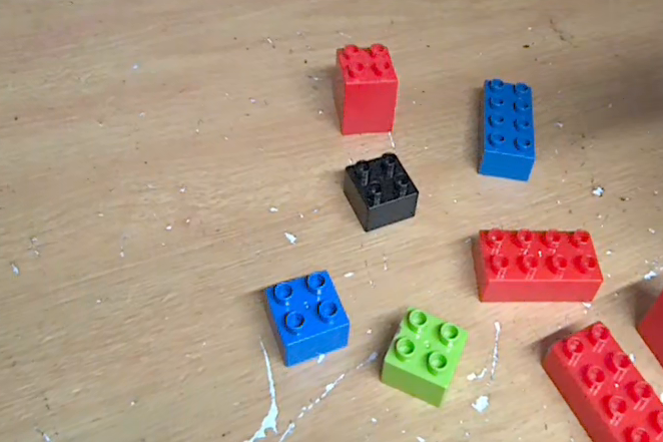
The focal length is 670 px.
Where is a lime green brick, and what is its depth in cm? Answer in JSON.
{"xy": [426, 351], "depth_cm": 31.4}
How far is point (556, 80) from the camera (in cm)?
47.8
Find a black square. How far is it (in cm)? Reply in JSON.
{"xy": [379, 183], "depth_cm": 36.6}
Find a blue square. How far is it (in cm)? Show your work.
Pixel: (305, 305)
Opposite edges: (296, 278), (321, 354)
Span in the image = sqrt((321 - 296)^2 + (354 - 278)^2) = 80 px
Physical span ≈ 3.6 cm
Depth = focal length * physical span / span in the image = 670 * 3.6 / 80 = 30.1 cm
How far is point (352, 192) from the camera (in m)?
0.373
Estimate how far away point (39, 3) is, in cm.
44.8
